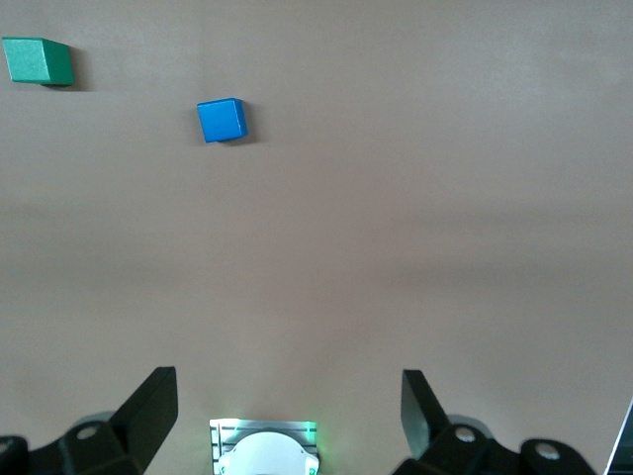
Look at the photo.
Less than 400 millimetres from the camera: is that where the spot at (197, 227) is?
No.
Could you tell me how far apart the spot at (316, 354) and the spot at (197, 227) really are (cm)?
29.3 centimetres or so.
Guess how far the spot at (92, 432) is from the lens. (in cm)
Maybe 10.5 centimetres.
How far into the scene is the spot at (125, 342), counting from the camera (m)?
0.647 metres from the camera.
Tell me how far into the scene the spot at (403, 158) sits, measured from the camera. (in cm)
Roughly 55.7 centimetres from the viewpoint.
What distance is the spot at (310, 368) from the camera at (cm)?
Looks like 66.7 centimetres.
